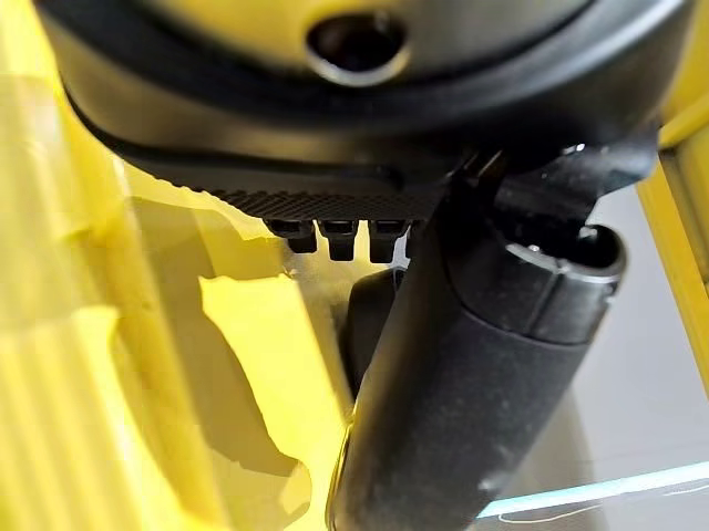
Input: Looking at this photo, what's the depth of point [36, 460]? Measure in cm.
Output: 10.5
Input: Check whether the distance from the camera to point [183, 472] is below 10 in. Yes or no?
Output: yes
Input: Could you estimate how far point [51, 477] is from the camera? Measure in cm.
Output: 10.5
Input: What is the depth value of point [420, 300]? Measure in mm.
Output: 67
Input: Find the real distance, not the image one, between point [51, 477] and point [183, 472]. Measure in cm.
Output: 3.9
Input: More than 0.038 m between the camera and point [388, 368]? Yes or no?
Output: yes
